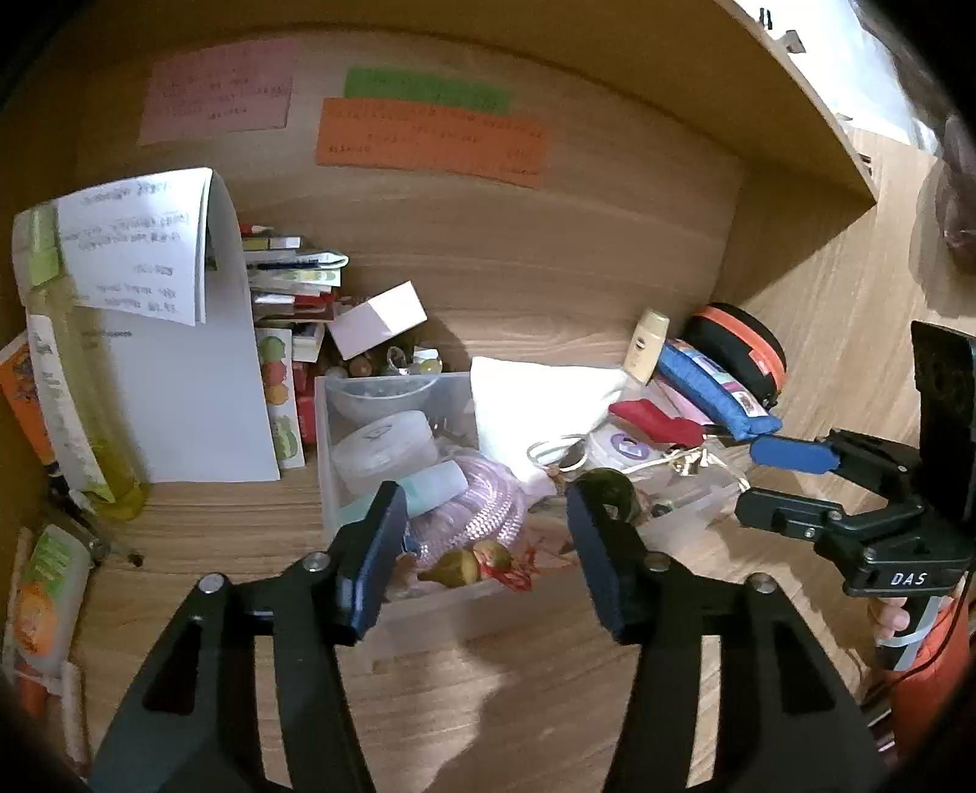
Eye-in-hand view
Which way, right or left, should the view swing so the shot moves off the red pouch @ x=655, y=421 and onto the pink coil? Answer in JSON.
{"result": "left"}
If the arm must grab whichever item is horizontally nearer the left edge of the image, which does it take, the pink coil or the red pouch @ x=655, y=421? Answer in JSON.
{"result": "the pink coil"}
